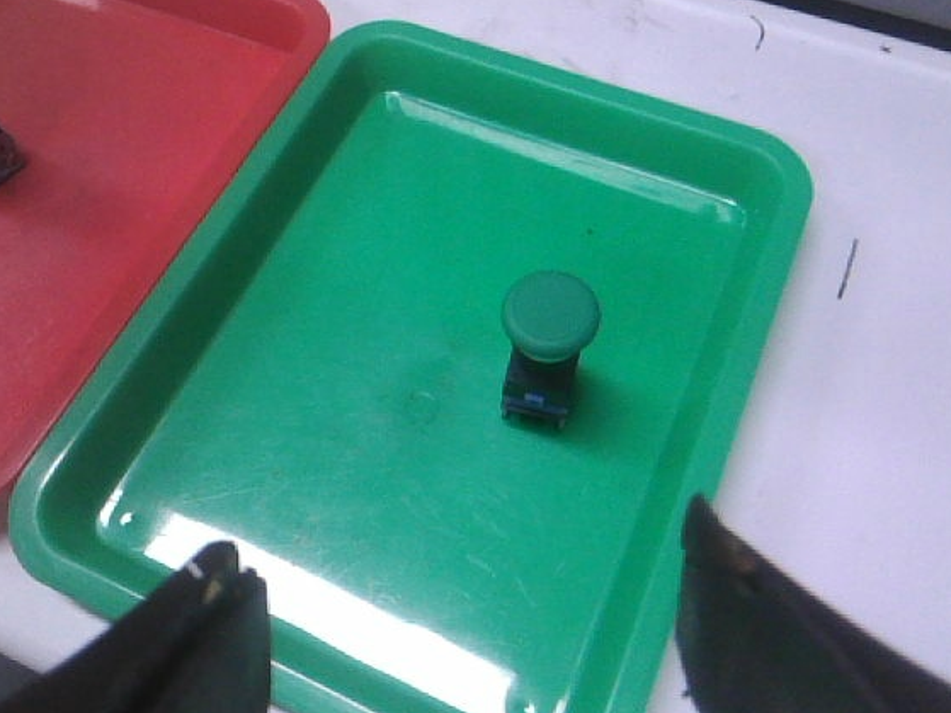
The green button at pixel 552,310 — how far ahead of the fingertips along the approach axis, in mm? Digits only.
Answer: 209
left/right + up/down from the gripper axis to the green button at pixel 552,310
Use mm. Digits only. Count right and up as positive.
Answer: [34, -21]
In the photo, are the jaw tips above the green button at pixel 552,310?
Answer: no
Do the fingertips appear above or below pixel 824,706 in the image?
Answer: above
